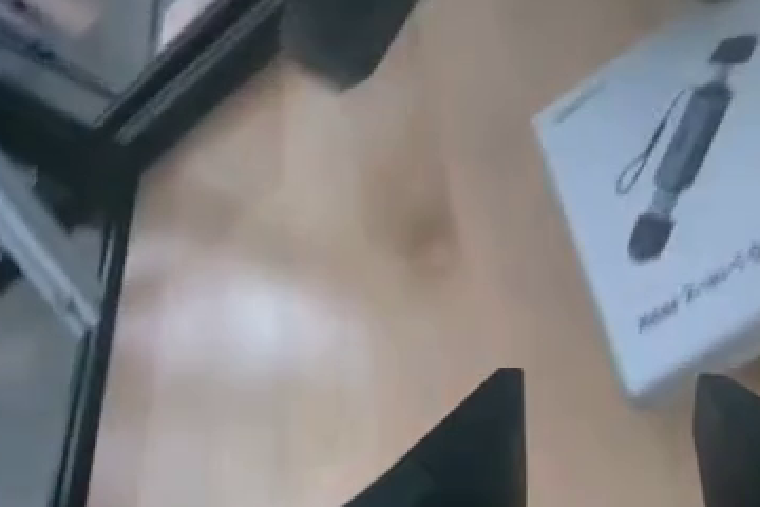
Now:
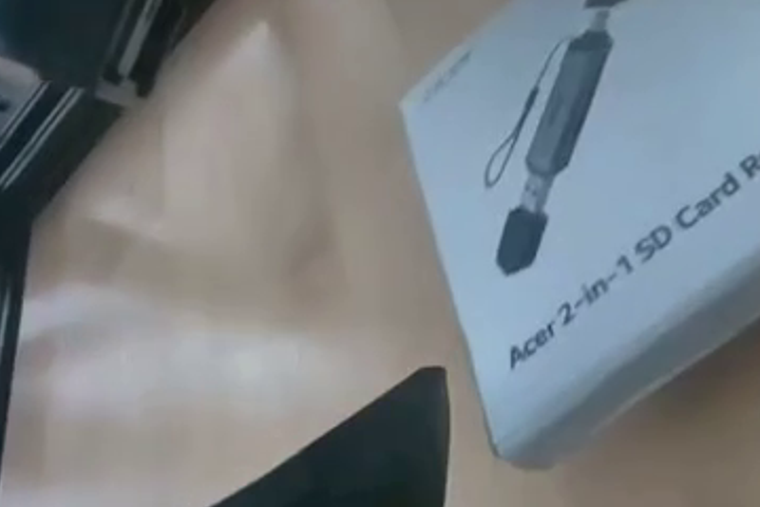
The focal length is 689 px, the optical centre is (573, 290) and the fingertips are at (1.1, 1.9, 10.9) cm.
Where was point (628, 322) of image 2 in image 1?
[742, 303]
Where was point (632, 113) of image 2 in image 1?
[751, 149]
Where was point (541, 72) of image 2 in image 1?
[668, 110]
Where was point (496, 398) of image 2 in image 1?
[625, 353]
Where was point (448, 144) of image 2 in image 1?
[581, 157]
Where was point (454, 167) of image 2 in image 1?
[588, 176]
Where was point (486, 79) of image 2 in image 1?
[615, 109]
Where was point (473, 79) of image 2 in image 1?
[604, 108]
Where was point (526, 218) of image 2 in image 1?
[655, 221]
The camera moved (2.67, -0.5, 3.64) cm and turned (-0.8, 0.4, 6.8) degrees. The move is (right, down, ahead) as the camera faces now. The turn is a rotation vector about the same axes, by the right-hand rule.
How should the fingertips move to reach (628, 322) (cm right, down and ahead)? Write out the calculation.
Match in image 1: (742, 303)
Lens distortion: small
Without the rotation = (742, 303) rotated by (0.8, -0.4, -6.8) degrees = (737, 274)
Disparity in x = 737 - 628 = 109 px
Pixels from centre = 737 - 573 = 164 px
Depth = (focal length * move right - pixels from centre * move ahead) / disparity = (689 * 2.67 - 164 * 3.64) / 109 = (1839.63 - 596.96) / 109 = 1242.67 / 109 = 11.4 cm
Right of the camera = (x - centre x) * depth / focal length = (628 - 573) * 11.4 / 689 = 0.9 cm
Down from the camera = (y - centre y) * depth / focal length = (322 - 290) * 11.4 / 689 = 0.5 cm
Offset = (right, down, depth) - fingertips = (0.9, 0.5, 11.4) - (1.1, 1.9, 10.9) = (-0.2, -1.4, 0.5) cm
Would the fingertips close on that exact spot? maybe
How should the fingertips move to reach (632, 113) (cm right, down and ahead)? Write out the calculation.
Match in image 1: (751, 149)
Lens distortion: small
Without the rotation = (751, 149) rotated by (0.8, -0.4, -6.8) degrees = (728, 119)
Disparity in x = 728 - 632 = 96 px
Pixels from centre = 728 - 573 = 155 px
Depth = (focal length * move right - pixels from centre * move ahead) / disparity = (689 * 2.67 - 155 * 3.64) / 96 = (1839.63 - 564.2) / 96 = 1275.43 / 96 = 13.3 cm
Right of the camera = (x - centre x) * depth / focal length = (632 - 573) * 13.3 / 689 = 1.1 cm
Down from the camera = (y - centre y) * depth / focal length = (113 - 290) * 13.3 / 689 = -3.4 cm
Offset = (right, down, depth) - fingertips = (1.1, -3.4, 13.3) - (1.1, 1.9, 10.9) = (0.0, -5.3, 2.4) cm
Would the fingertips close on that exact spot? no
